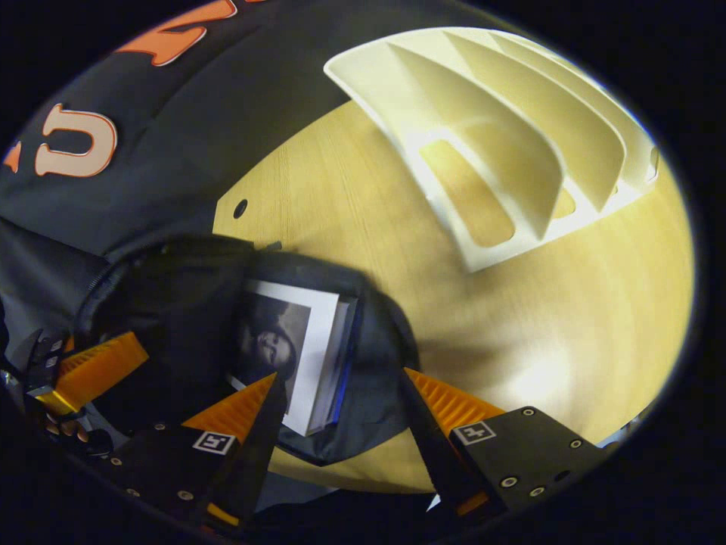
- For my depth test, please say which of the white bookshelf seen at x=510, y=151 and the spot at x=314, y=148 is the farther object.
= spot at x=314, y=148
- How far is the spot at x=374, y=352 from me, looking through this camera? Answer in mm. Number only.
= 211
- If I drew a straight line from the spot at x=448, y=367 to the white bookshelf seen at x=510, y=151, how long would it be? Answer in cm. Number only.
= 26.7
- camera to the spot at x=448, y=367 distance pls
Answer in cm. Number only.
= 19.3
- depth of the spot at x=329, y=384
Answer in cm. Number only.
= 21.4
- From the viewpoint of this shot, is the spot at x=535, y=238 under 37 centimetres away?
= Yes.
